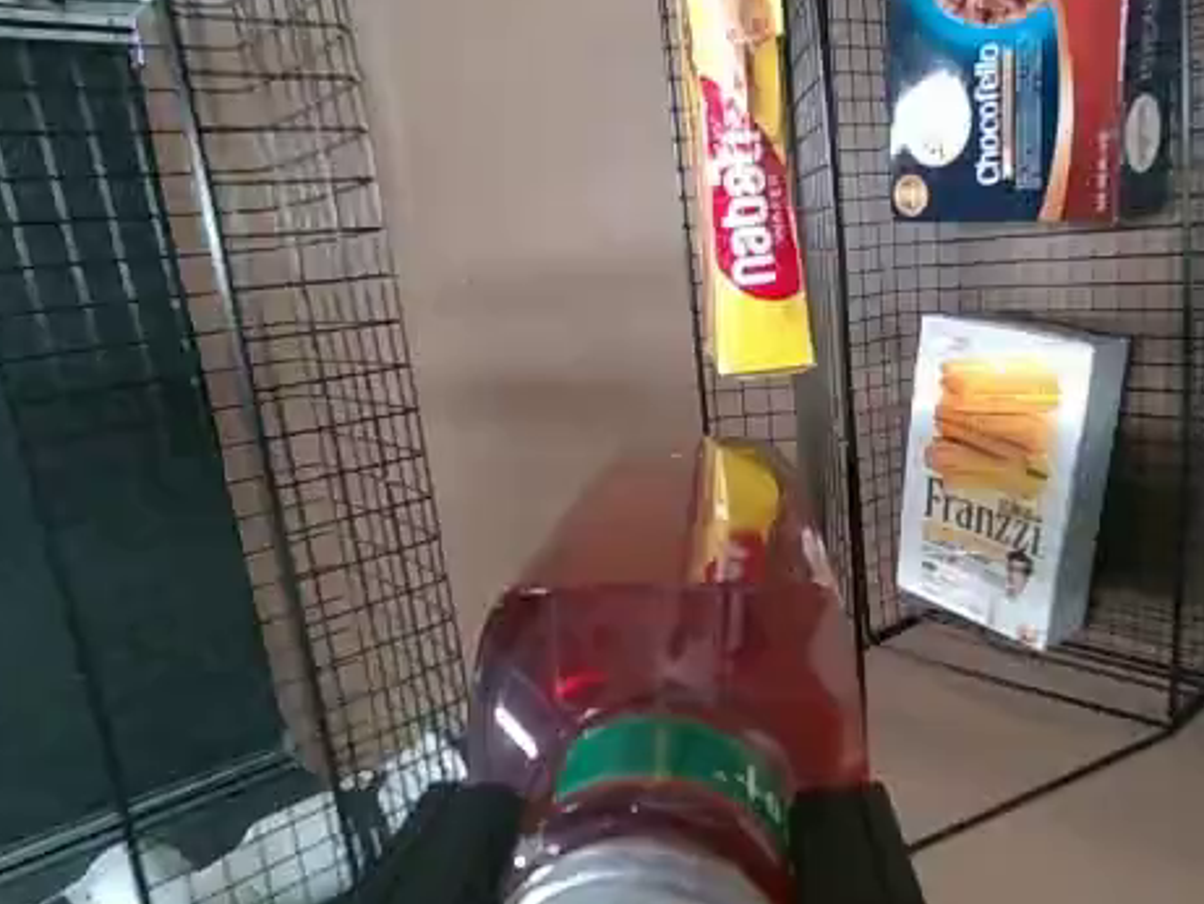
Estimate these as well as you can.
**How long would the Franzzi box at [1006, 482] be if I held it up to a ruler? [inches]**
6.2 inches

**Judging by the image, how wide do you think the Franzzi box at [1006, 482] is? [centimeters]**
10.2 centimeters

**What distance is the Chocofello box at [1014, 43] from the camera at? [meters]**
0.431 meters

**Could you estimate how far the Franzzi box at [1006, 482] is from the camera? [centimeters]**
50.0 centimeters

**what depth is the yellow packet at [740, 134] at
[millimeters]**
354 millimeters

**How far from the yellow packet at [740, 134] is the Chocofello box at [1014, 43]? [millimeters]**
158 millimeters

